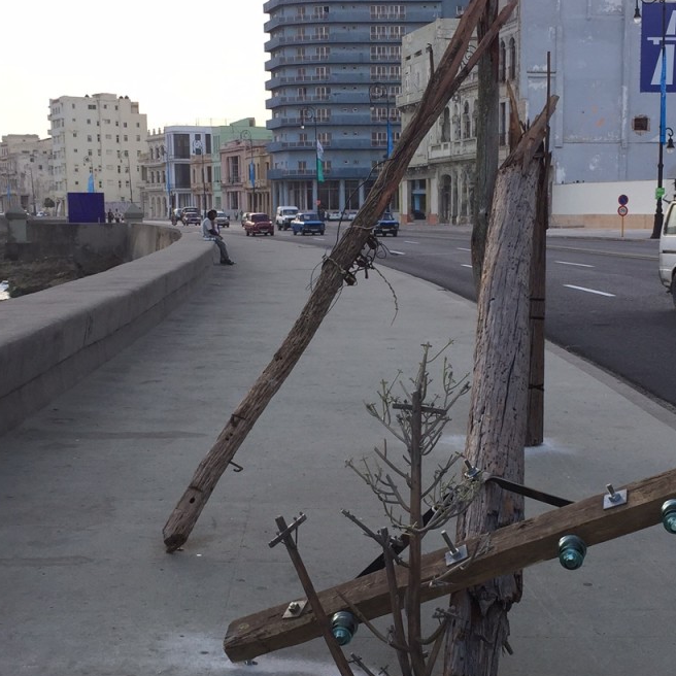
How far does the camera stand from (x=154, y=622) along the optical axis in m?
4.42

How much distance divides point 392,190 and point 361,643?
1.94 metres

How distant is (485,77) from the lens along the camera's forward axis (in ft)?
19.8

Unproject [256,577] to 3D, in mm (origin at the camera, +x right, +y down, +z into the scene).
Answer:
(-360, 1055, 4953)

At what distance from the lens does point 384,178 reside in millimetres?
5042

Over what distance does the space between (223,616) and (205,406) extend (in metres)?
4.57

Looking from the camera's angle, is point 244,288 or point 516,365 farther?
point 244,288

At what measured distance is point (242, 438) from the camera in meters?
5.34

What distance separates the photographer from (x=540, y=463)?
7.05 m

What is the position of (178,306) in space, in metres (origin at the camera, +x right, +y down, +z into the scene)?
(-2.49, -0.49, 17.78)

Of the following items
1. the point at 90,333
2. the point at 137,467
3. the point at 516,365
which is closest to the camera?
the point at 516,365

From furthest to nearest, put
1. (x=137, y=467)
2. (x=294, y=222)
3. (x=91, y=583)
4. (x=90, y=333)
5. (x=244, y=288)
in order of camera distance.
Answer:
1. (x=294, y=222)
2. (x=244, y=288)
3. (x=90, y=333)
4. (x=137, y=467)
5. (x=91, y=583)

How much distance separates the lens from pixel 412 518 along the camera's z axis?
298 cm

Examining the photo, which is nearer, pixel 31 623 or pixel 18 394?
pixel 31 623

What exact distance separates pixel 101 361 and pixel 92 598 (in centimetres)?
652

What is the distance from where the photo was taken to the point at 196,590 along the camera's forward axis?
4.79m

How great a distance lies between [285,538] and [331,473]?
12.1ft

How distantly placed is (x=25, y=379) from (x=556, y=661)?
5144 mm

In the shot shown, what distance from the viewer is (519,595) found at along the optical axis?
10.8ft

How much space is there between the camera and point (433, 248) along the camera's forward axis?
4046 cm

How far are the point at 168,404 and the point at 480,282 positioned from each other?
14.4ft

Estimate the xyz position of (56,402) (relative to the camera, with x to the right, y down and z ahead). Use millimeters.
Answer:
(-2204, 506, 8908)

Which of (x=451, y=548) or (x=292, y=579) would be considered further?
(x=292, y=579)
